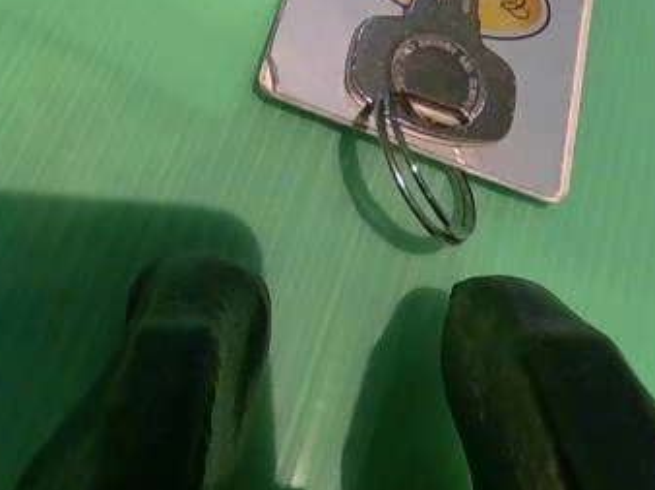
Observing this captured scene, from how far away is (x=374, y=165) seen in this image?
0.126m

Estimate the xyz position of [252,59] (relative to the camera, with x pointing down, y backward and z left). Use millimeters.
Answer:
(-30, -125, 12)

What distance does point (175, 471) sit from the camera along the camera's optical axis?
6.2 centimetres

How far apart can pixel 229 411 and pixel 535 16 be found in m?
0.093

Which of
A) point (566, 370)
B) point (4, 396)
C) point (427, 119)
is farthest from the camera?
point (427, 119)

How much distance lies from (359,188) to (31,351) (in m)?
0.054

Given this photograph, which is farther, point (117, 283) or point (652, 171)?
point (652, 171)

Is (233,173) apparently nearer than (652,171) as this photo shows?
Yes

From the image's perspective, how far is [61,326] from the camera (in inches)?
4.13

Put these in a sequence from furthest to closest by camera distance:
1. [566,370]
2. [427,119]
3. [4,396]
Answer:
[427,119] > [4,396] > [566,370]

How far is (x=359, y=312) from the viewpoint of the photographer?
4.66 inches

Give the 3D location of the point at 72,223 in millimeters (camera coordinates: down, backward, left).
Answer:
(-3, -109, 36)

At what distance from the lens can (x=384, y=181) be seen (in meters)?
0.125

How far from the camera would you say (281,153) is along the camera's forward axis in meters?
0.122

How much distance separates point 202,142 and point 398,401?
0.048 meters

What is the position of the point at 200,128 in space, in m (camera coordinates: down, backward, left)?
(-0.018, -0.119, 0.019)

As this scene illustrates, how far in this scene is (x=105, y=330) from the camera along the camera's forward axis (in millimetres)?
106

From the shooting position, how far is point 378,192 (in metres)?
0.125

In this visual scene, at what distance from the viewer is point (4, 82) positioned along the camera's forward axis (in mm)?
113

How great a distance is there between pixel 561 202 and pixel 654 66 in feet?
0.123

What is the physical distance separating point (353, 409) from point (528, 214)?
0.151 feet

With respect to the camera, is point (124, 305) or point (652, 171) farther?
point (652, 171)
